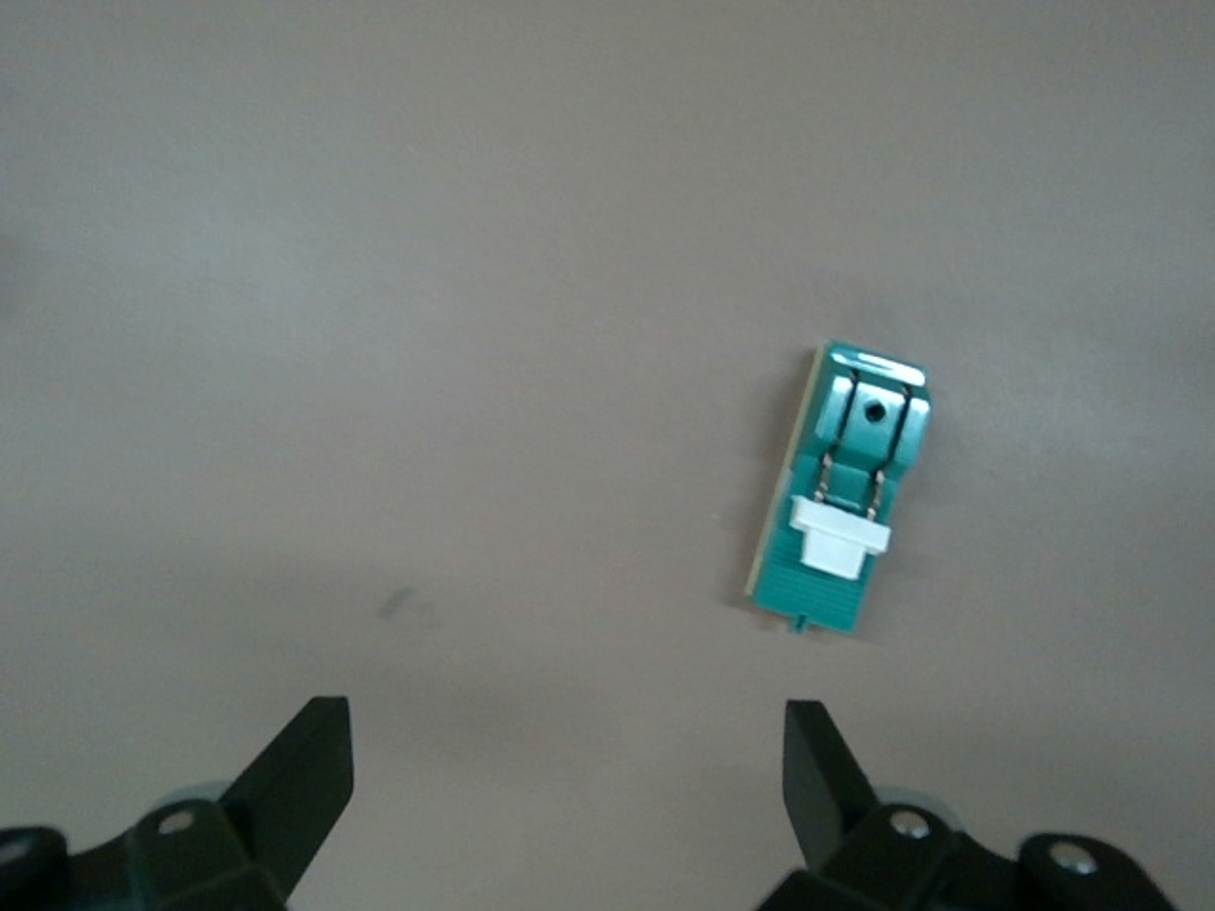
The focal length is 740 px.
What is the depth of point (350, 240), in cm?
35.7
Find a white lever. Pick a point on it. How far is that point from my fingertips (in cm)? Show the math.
Where the fingertips would meet: pixel (567, 741), depth ≈ 16.4 cm
White lever: pixel (838, 541), depth ≈ 29.3 cm
Forward = object depth − fingertip depth = 29.3 − 16.4 = 12.9 cm
Right of the fingertips ≈ 10.0 cm
Down from the fingertips ≈ -3.1 cm
Straight-line distance = √(forward² + right² + down²) = √(12.9² + 10.0² + (-3.1)²) = 16.6 cm
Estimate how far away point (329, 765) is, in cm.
14.1
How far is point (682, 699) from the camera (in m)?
0.339
